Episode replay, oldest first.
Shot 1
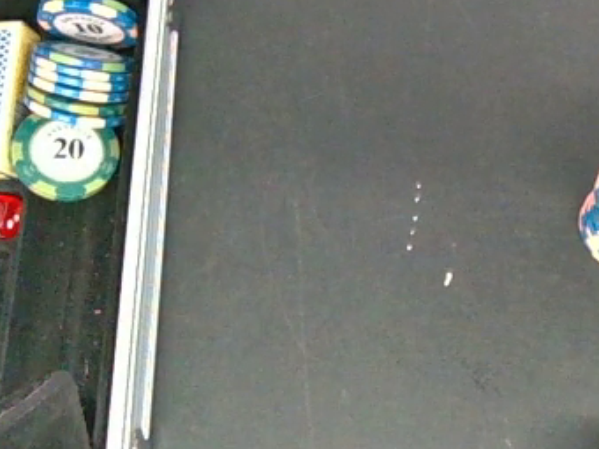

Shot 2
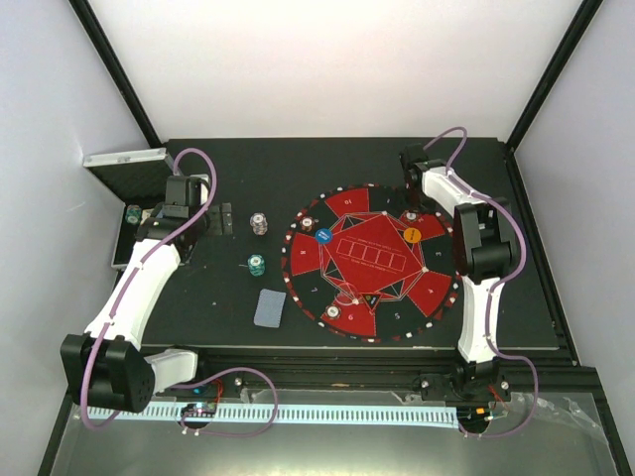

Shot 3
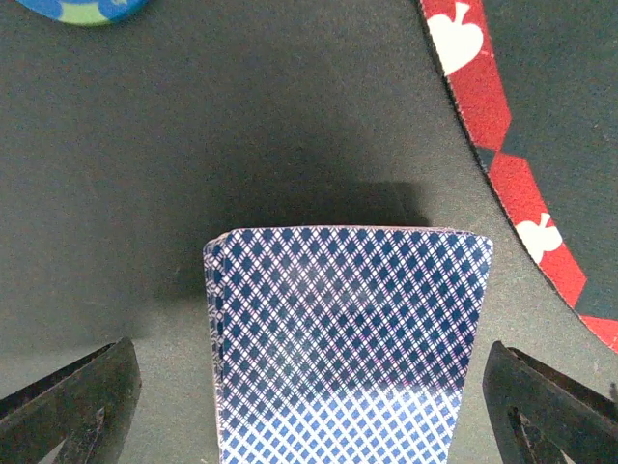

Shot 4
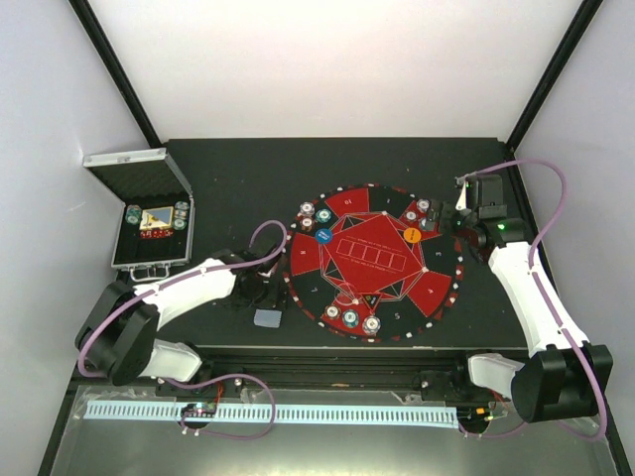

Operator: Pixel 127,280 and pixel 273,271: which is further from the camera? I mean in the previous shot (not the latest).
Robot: Looks like pixel 127,280.
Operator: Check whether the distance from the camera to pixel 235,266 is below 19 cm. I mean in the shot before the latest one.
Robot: yes
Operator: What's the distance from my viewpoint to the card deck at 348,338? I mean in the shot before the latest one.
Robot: That's 8.8 cm.
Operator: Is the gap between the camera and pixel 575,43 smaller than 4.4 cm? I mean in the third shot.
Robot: no
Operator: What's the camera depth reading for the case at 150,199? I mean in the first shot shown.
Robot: It's 28.2 cm away.
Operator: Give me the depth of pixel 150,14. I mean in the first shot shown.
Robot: Roughly 29.1 cm from the viewpoint.
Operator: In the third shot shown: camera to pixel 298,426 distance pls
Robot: It's roughly 9.3 cm from the lens.
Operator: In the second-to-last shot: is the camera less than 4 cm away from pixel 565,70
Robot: no
